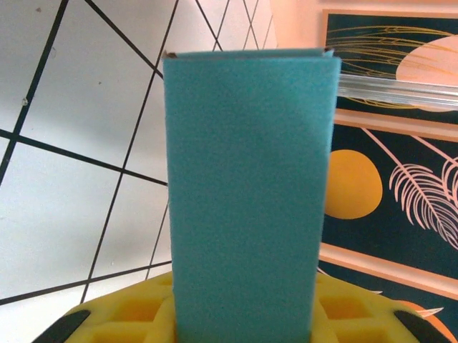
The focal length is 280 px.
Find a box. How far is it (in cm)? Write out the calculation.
Location: (247, 200)
Endpoints: (169, 195), (324, 195)
Size in pixels = 324 − 169 = 155 px
Physical size ≈ 2.7 cm
Distance = focal length × physical size / size in pixels = 280 × 2.7 / 155 = 4.9 cm
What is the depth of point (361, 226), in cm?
68.9
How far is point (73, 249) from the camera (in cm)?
22.0
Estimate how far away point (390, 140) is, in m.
0.707
